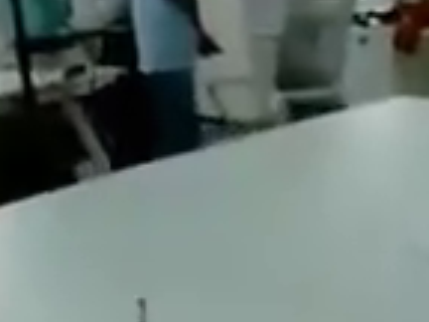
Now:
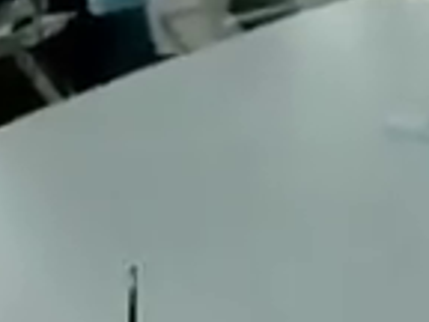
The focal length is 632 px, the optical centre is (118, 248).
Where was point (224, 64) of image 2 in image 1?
[264, 156]
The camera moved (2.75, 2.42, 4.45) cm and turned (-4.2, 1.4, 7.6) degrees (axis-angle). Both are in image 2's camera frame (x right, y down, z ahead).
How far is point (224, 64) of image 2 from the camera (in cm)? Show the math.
Same point in image 1: (264, 156)
Lens distortion: too large to triangulate
Depth by eye ≈ 73.9 cm
